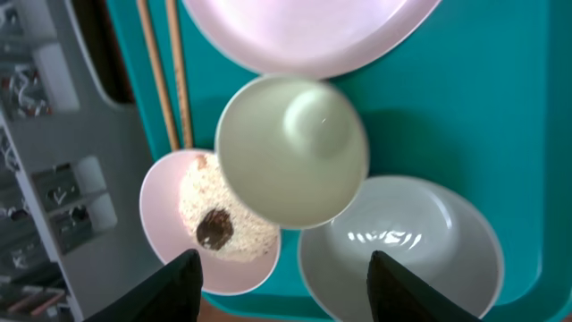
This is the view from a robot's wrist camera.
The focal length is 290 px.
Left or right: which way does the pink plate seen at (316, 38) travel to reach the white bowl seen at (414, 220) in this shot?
right

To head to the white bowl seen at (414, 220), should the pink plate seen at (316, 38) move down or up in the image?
down

